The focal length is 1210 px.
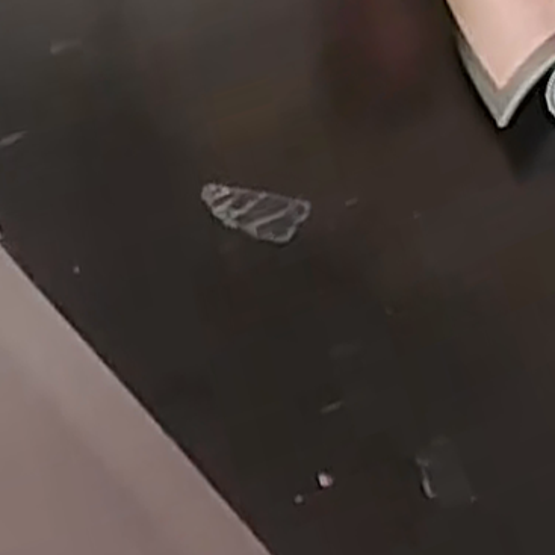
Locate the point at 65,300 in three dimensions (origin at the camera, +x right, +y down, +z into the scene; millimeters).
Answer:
(-135, 15, 785)

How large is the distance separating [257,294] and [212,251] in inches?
1.69

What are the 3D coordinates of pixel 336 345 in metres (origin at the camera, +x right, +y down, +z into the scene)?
(0.038, 0.043, 0.766)

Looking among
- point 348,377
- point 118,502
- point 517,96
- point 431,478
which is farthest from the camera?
point 517,96

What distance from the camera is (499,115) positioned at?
881 millimetres

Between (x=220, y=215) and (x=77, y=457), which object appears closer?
(x=77, y=457)

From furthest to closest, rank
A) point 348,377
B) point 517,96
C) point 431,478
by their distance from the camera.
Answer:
point 517,96 → point 348,377 → point 431,478

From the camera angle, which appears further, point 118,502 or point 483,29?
point 483,29

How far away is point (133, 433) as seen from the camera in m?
0.612

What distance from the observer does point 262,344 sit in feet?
2.550

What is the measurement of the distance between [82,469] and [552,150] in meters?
0.469

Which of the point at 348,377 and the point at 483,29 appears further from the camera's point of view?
the point at 483,29

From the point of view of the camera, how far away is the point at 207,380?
2.556 feet

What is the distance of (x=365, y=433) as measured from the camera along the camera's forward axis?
748mm

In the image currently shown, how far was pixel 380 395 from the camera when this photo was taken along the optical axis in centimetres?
75.2

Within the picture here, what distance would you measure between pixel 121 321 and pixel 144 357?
0.092ft

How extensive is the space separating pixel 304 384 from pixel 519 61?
0.300 meters

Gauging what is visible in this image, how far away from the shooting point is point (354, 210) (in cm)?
80.0

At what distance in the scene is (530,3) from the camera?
900 mm

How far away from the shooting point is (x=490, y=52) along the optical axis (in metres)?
0.919

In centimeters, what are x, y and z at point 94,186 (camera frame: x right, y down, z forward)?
(-12.3, -6.1, 82.4)

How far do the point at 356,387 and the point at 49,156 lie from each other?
27.2 centimetres

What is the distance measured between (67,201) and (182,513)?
30.7cm
